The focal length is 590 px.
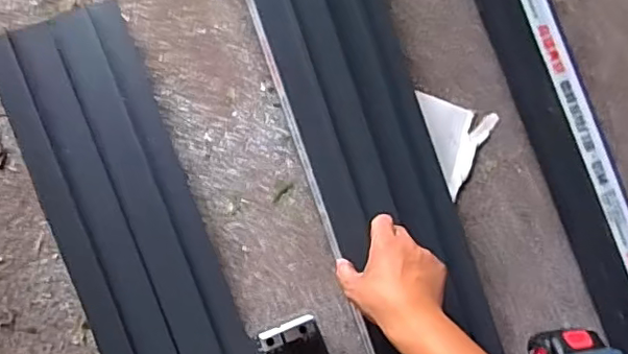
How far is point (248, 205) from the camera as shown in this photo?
71.9cm

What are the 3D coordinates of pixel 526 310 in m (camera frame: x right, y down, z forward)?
(0.275, 0.177, 0.777)

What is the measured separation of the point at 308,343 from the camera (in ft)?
2.178

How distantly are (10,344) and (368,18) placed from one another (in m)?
0.563

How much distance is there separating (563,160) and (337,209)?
0.299 metres

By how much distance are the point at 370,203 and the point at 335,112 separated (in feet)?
0.361

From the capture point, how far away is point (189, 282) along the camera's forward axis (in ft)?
2.100

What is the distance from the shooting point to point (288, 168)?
735 mm

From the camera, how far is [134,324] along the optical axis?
621 mm

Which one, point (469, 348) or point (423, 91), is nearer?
point (469, 348)

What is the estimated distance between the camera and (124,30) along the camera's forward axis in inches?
27.15

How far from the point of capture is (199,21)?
0.747 m

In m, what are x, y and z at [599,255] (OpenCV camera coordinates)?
(0.353, 0.101, 0.757)

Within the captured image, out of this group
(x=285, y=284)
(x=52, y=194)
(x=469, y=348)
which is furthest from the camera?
(x=285, y=284)

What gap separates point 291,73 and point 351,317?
0.299m

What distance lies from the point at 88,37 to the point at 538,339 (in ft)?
2.108

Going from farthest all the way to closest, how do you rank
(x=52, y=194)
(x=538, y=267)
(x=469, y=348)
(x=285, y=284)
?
(x=538, y=267) → (x=285, y=284) → (x=52, y=194) → (x=469, y=348)

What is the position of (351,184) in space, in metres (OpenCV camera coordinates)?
(0.040, 0.011, 0.677)

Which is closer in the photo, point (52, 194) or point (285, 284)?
point (52, 194)

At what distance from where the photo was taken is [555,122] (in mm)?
757

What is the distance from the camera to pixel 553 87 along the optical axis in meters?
0.744

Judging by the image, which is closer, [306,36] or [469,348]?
[469,348]

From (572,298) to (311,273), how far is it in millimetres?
349
